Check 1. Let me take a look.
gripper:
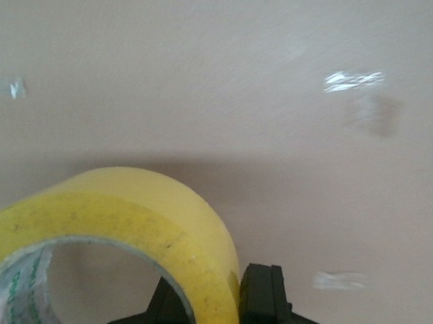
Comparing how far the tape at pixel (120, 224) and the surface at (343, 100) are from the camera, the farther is the surface at (343, 100).
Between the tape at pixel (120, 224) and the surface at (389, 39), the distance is 19.2cm.
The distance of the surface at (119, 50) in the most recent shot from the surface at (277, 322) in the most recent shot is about 17.8cm.
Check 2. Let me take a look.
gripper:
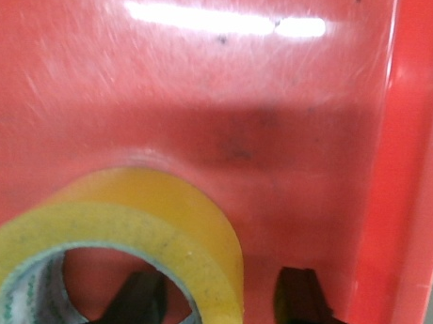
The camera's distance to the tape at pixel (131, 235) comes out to 13.1cm.
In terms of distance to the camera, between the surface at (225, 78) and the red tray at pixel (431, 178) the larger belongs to the surface at (225, 78).
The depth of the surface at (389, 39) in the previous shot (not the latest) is 21.5cm.
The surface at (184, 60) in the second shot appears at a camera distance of 16.1cm.
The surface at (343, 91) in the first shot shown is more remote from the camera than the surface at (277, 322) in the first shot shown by 10.9cm.
